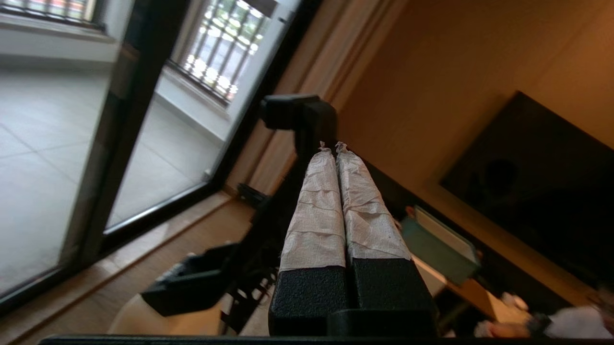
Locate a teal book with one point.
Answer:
(439,244)

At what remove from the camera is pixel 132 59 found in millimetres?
853

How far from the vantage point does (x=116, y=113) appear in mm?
930

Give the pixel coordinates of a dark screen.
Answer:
[527,181]
